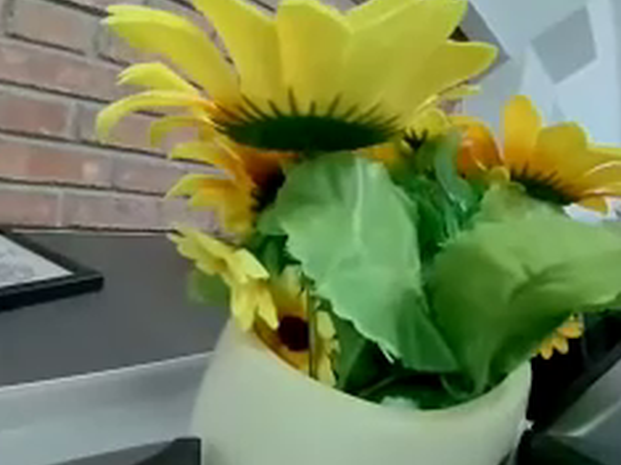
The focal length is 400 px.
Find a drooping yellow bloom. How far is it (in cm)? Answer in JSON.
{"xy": [236, 265], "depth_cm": 7.9}
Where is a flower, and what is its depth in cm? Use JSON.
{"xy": [318, 77], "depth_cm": 7.0}
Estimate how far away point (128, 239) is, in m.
0.522
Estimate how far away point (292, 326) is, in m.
0.084
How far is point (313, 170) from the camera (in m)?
0.081
